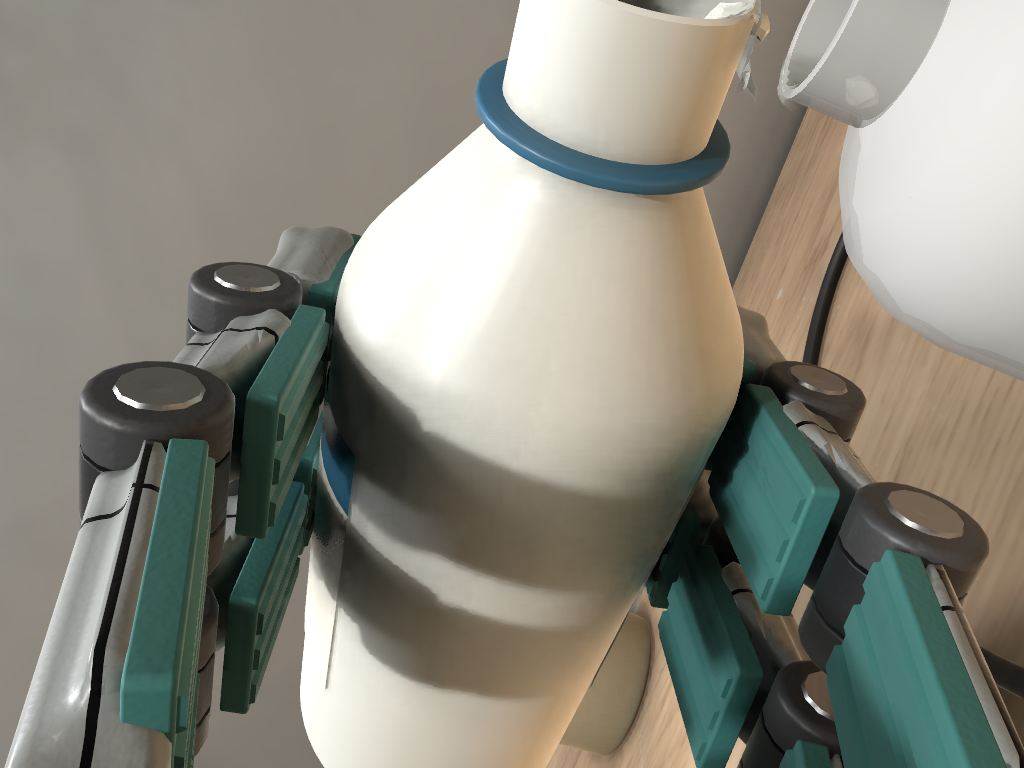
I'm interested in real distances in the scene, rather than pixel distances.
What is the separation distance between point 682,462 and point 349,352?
0.04m

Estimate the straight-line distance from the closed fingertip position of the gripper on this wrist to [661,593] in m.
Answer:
0.04

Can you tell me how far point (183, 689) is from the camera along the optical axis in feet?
0.21

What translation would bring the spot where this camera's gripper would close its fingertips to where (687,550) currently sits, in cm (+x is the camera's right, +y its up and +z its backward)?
(3.0, -1.8, -0.1)

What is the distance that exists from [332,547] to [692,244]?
7.2 cm

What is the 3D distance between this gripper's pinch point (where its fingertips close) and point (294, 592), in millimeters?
360

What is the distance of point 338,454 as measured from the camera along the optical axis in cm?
12.7

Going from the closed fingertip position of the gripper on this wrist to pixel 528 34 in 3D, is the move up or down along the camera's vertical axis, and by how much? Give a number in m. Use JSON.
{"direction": "up", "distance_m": 0.046}

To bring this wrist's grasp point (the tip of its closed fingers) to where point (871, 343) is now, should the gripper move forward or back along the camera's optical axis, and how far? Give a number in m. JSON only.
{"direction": "forward", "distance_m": 0.139}

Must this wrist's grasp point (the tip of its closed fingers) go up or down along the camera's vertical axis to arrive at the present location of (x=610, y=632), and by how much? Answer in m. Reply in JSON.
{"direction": "down", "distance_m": 0.032}

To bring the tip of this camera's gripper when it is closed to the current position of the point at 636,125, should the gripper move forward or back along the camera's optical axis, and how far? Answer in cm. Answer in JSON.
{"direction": "back", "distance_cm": 5.4}

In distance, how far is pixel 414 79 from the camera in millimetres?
441

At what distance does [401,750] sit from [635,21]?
12.6 centimetres

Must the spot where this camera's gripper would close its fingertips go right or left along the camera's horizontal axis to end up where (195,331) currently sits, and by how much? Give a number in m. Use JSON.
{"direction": "left", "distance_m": 0.041}

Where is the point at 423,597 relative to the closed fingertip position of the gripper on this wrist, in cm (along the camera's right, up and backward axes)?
(-1.2, -2.1, 2.0)

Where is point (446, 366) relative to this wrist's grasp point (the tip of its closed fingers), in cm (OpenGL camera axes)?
(-0.7, 1.1, 4.3)

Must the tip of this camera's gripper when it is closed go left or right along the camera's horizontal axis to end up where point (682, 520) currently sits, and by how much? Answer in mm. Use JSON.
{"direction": "right", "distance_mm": 29}

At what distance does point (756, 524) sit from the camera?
118 mm

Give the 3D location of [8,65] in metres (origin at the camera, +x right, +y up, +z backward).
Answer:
(-0.240, 0.152, -0.432)

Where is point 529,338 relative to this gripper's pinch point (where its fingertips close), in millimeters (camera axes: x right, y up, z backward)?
(3, 14, 46)
